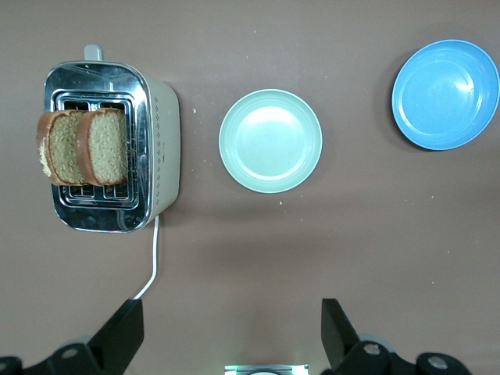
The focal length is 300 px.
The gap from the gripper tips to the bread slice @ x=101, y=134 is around three hundred thirty-nine millimetres.
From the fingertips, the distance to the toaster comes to three hundred ninety-one millimetres.
